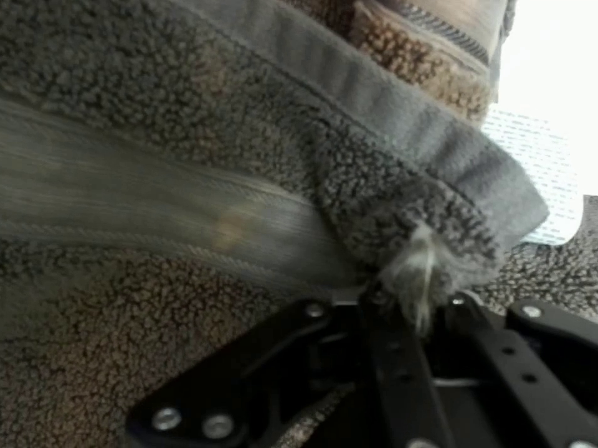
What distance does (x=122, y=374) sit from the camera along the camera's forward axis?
6.43 inches

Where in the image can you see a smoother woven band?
(117, 187)

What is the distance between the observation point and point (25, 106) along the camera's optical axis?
0.522 feet

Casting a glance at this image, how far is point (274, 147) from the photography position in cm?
16.1

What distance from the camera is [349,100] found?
0.152 metres

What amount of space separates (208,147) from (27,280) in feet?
0.263

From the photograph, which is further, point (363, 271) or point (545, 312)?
point (363, 271)

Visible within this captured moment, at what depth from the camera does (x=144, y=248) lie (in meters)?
0.170

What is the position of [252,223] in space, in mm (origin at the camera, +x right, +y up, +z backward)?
(-17, 0, -165)

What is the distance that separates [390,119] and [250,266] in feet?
0.235

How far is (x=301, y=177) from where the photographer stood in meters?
0.161

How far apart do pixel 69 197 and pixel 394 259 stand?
116 millimetres

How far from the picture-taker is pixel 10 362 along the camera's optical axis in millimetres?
162

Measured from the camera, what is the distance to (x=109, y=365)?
16.3cm

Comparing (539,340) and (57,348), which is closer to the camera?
(539,340)

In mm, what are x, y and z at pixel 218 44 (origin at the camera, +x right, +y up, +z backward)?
(-27, 61, -157)

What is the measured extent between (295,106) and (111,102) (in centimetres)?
6.3
